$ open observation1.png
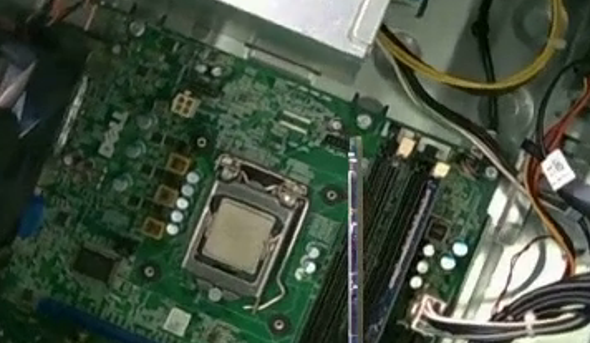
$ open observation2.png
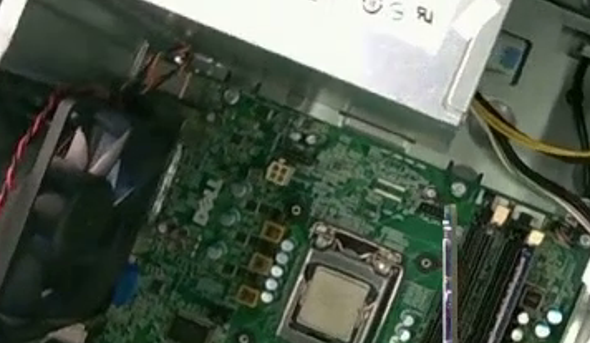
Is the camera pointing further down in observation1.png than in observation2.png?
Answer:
Yes.
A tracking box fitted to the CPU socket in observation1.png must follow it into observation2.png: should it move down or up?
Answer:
Down.
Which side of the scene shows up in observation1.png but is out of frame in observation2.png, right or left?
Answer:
Right.
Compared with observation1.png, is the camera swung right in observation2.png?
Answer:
No.
